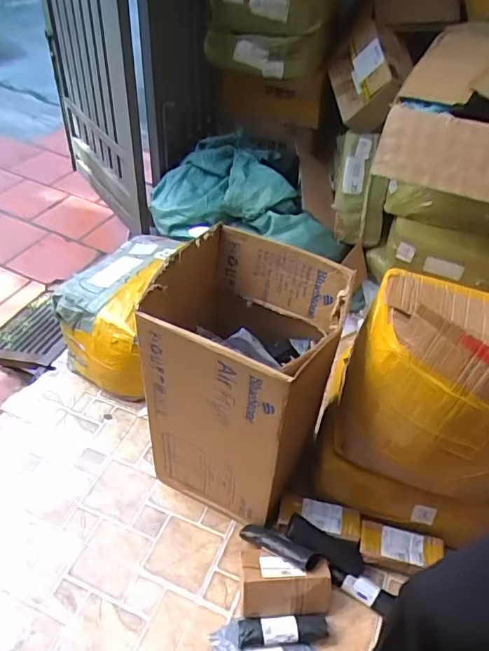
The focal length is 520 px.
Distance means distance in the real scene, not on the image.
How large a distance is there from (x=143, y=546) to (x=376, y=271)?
4.223 feet

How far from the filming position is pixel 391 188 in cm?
184.0

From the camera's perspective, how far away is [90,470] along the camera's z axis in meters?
1.449

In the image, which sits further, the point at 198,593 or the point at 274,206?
the point at 274,206

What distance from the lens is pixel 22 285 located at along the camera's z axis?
2111 millimetres

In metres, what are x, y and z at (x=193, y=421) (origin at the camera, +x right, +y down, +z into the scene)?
(-0.115, 0.216, 1.157)

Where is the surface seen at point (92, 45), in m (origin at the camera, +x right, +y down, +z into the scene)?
(-0.658, -1.208, 2.229)

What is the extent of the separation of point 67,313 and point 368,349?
88.6 cm

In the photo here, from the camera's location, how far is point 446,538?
1.289 meters

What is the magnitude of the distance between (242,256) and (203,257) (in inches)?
3.92

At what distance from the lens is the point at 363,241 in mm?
1935

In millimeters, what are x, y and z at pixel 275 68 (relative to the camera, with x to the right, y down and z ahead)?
(105, -864, 1734)

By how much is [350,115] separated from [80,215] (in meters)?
1.316

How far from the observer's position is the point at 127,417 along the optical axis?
157.8 centimetres

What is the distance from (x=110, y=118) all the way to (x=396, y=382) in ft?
5.575

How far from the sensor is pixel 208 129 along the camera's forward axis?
2.145 meters

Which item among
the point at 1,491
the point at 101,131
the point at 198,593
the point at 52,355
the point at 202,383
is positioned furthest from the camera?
the point at 101,131

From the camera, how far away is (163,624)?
1171 mm

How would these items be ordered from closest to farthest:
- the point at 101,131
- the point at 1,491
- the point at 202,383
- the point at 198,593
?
the point at 202,383, the point at 198,593, the point at 1,491, the point at 101,131

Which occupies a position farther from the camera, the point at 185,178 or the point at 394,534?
the point at 185,178

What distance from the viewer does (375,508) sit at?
1.289 m

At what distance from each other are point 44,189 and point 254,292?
1.907 m
